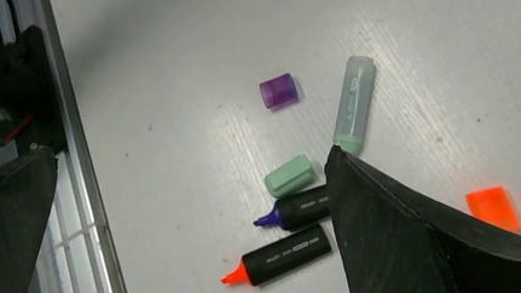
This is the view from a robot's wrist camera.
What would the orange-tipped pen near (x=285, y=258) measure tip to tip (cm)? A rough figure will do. ~10 cm
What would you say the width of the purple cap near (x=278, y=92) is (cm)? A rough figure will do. ~4 cm
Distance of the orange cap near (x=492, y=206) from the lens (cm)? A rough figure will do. ~34 cm
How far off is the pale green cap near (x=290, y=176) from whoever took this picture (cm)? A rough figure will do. ~41 cm
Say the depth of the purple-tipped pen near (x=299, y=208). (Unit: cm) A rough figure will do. ~39 cm
